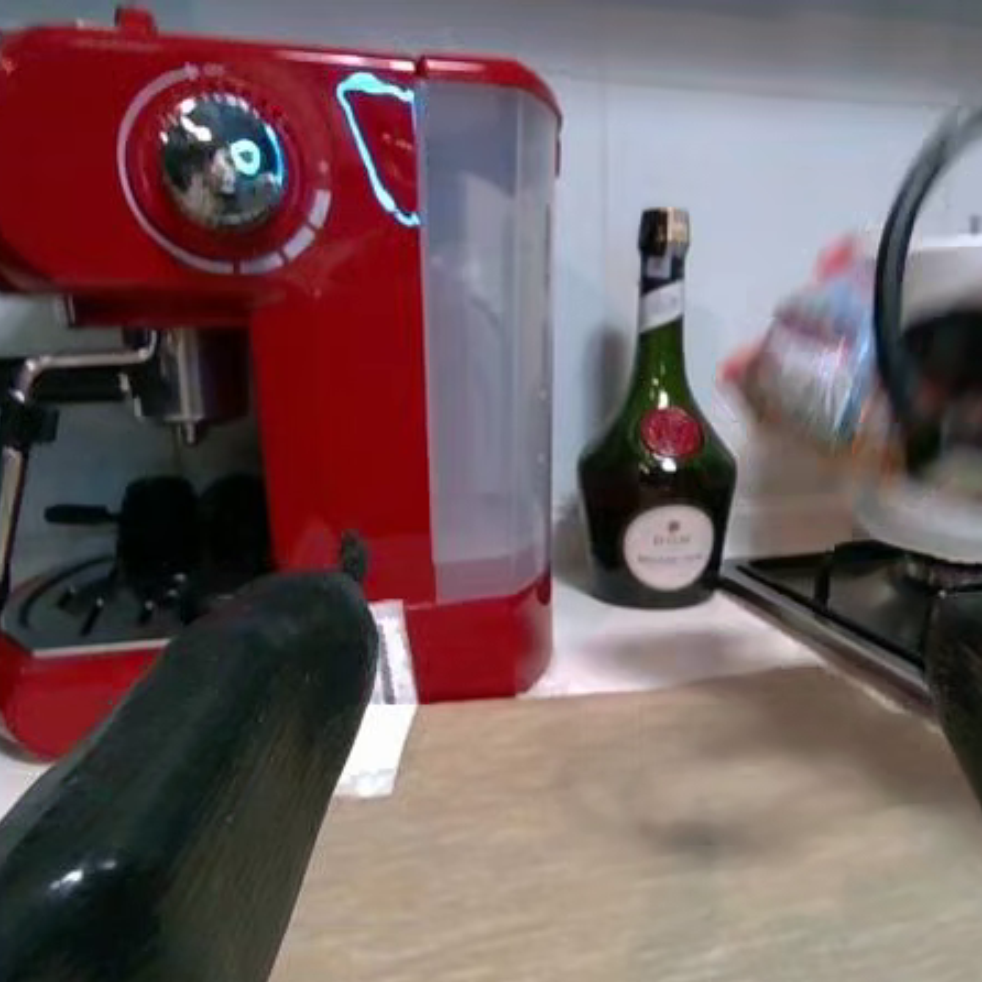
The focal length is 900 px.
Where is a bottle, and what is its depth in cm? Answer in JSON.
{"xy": [655, 474], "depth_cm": 53.5}
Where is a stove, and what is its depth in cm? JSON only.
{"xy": [862, 595], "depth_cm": 53.1}
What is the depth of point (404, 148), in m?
0.353
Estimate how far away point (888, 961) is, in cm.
24.2
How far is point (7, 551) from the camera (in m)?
0.359
